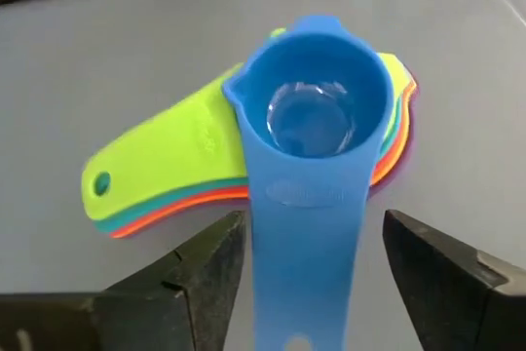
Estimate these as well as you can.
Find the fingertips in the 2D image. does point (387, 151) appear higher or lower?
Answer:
Higher.
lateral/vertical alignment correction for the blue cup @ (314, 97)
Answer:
0.1 centimeters left, 3.7 centimeters up.
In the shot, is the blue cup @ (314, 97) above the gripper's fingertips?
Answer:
Yep.
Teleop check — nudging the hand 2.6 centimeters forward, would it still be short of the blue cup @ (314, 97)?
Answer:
Yep.
